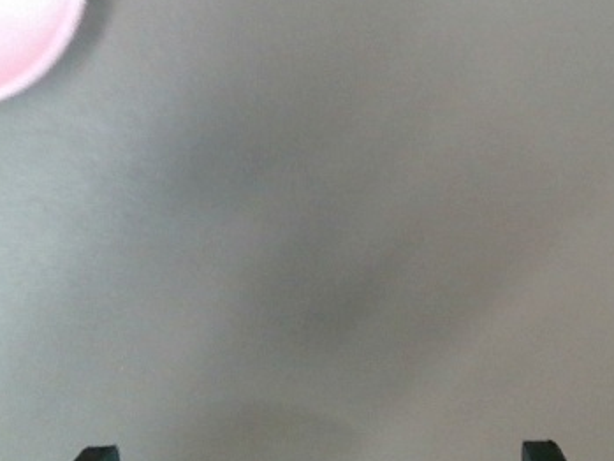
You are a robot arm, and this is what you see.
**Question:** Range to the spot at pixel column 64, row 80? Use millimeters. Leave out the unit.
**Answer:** 336

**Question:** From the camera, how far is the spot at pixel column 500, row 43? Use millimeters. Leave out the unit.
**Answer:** 320

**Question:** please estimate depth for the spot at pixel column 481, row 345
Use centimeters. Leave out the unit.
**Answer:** 42.8

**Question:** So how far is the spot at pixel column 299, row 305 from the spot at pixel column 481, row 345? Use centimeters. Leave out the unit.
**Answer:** 11.9

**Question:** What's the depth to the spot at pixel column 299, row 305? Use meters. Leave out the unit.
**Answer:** 0.412

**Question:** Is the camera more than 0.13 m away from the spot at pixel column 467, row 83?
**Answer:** yep

